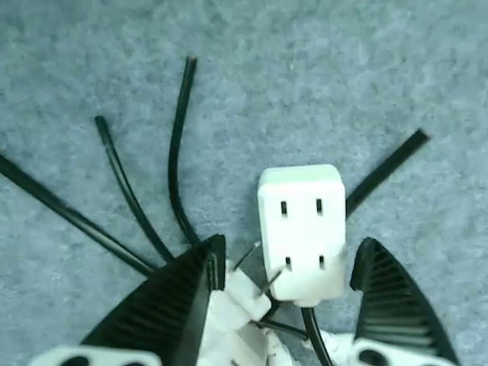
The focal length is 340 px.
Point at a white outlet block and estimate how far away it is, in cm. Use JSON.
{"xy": [301, 229], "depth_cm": 13.1}
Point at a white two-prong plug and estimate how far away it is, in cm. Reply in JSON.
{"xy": [242, 293], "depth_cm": 14.7}
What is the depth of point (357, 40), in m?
0.13
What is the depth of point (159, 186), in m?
0.15
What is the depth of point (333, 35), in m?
0.13
